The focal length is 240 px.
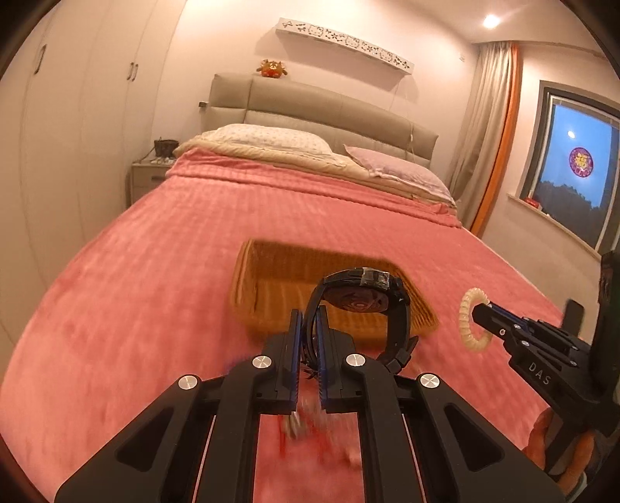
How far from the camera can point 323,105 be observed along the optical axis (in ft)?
4.84

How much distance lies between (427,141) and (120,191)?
2.47 meters

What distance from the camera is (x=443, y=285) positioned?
54.0 cm

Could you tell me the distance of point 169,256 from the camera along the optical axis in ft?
1.25

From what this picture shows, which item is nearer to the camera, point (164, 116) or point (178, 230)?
point (178, 230)

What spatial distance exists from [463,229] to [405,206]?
0.43 meters

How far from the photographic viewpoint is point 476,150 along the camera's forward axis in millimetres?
1710

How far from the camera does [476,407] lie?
0.23 m

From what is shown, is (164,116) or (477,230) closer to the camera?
(164,116)

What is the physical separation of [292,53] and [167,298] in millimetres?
1946

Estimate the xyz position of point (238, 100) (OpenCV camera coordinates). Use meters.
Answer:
(-0.498, -1.090, 1.349)

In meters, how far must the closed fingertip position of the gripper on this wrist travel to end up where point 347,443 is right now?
0.17

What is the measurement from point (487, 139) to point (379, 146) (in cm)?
110.0

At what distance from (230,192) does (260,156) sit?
15.46 inches

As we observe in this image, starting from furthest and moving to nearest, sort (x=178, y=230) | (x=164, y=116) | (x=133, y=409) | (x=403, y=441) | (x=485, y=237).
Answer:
(x=485, y=237) > (x=164, y=116) > (x=178, y=230) > (x=133, y=409) > (x=403, y=441)

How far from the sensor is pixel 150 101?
1226mm

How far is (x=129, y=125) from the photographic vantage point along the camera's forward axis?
1086 mm

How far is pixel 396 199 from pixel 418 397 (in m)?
1.31

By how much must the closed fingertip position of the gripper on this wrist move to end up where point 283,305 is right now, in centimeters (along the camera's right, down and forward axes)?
(-3.9, 3.7, 21.5)

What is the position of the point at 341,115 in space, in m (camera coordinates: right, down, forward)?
(0.238, -1.038, 1.534)

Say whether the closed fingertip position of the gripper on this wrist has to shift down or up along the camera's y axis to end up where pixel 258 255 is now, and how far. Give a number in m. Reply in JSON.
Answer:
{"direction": "up", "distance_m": 0.036}

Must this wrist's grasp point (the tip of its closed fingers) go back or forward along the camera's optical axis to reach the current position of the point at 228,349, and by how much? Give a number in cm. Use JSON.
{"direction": "forward", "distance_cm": 13.2}

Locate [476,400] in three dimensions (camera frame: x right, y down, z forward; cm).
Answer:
(25.3, 21.9, 24.5)

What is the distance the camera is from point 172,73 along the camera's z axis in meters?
1.23

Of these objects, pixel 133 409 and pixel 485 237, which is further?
pixel 485 237

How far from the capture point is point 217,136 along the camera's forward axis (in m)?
1.06

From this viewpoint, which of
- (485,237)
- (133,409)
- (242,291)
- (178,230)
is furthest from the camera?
(485,237)
